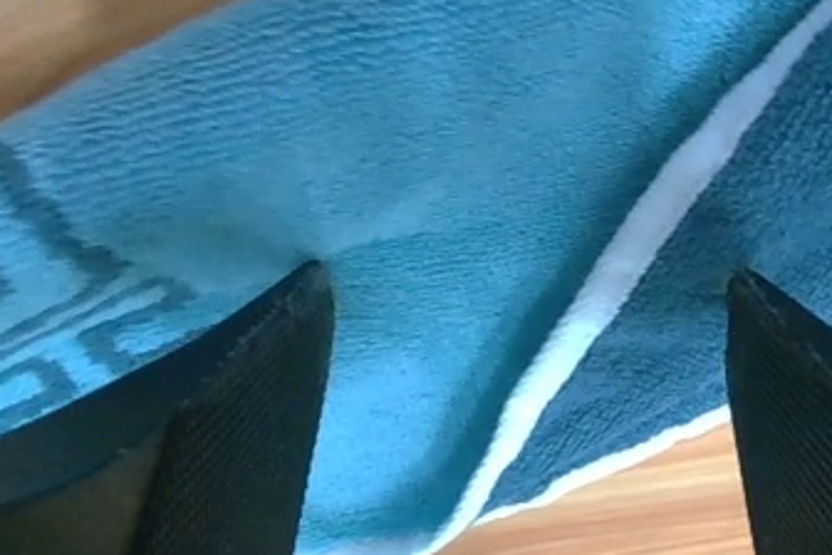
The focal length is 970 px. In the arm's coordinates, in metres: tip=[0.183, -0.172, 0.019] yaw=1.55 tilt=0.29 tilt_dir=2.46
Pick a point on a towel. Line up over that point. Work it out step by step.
Towel: pixel (444, 112)
Going straight down, the gripper lands at: (521, 277)
Error right in the picture ≈ -0.011 m
Error up in the picture ≈ 0.033 m
Picture right, in the arm's axes = (cos(yaw), sin(yaw)) = (cos(1.55), sin(1.55)) = (0.021, 1.000)
Picture up, in the arm's axes = (-sin(yaw), cos(yaw)) = (-1.000, 0.021)
Move = error right × picture right + error up × picture up = -0.011 × (0.021, 1.000) + 0.033 × (-1.000, 0.021) = (-0.033, -0.010) m
Target = tip + move = (0.183, -0.172) + (-0.033, -0.010) = (0.150, -0.182) m
Length of the move = √((-0.033)² + (-0.010)²) = 0.034 m
Lined up before the move (within 0.02 m)? 0.034 ≥ 0.02, so no
